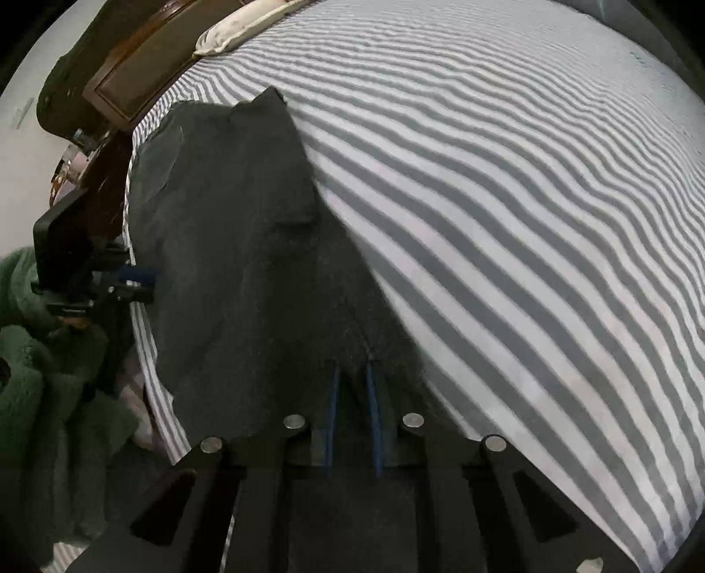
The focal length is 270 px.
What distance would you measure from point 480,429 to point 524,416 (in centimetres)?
2.0

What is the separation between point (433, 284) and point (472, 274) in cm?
1.8

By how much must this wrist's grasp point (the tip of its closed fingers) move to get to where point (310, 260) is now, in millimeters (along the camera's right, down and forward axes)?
(-23, -58, 16)

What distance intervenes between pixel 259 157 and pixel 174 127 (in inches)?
11.76

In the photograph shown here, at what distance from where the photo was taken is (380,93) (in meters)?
0.168

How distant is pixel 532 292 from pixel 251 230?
160 millimetres

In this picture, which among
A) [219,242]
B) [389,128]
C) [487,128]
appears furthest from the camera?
[219,242]

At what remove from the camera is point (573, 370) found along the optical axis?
8.4 cm

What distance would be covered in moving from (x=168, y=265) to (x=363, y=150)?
19.4cm

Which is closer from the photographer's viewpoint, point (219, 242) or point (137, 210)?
point (219, 242)

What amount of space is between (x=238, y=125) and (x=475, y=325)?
27.0cm

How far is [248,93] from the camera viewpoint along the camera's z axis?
252mm

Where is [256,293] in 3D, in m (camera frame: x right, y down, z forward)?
(-0.053, -0.003, 0.146)

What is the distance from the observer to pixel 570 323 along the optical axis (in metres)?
0.090

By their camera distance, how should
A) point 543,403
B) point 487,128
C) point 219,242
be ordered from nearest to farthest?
point 543,403
point 487,128
point 219,242

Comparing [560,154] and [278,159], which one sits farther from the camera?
[278,159]

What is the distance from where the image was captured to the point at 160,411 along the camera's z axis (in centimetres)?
19.2

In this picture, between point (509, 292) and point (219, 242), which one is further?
point (219, 242)

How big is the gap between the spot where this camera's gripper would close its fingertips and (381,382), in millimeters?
32

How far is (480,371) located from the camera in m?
0.101

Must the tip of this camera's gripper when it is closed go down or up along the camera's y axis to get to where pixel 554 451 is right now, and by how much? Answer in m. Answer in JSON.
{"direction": "down", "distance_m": 0.029}

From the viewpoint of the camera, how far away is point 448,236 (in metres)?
0.121

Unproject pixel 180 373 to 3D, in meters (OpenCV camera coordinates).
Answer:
(-0.127, 0.055, 0.168)

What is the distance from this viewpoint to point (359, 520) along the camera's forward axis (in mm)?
89

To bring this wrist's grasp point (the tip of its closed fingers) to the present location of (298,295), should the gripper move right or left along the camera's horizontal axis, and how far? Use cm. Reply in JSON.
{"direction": "left", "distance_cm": 2.9}

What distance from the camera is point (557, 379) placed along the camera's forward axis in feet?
0.284

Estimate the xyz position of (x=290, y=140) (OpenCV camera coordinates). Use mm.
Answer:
(-46, -121, 177)
